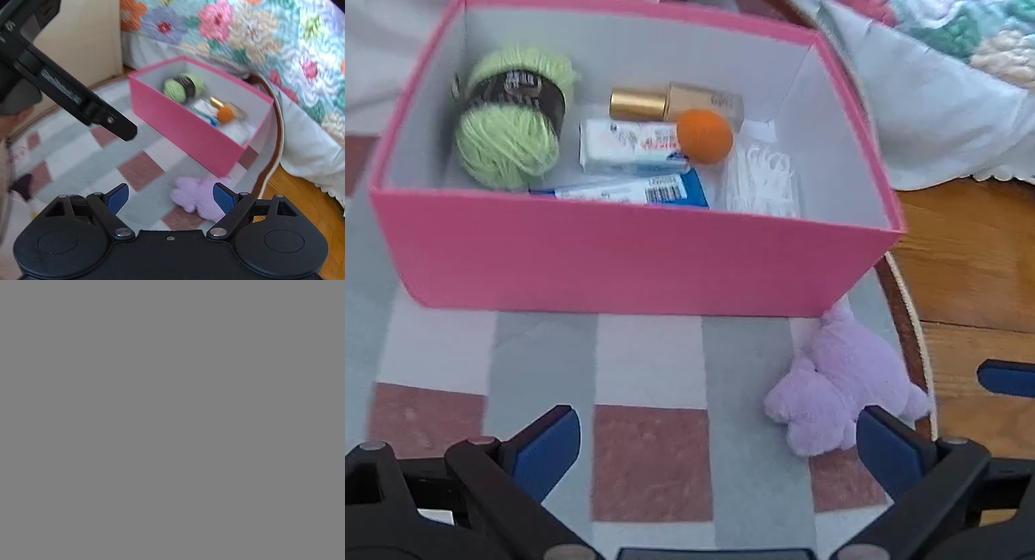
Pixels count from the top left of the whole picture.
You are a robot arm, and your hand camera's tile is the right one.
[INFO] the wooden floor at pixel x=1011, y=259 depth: 47 centimeters
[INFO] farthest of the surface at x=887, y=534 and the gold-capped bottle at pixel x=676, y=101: the gold-capped bottle at pixel x=676, y=101
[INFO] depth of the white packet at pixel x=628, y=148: 36 centimeters
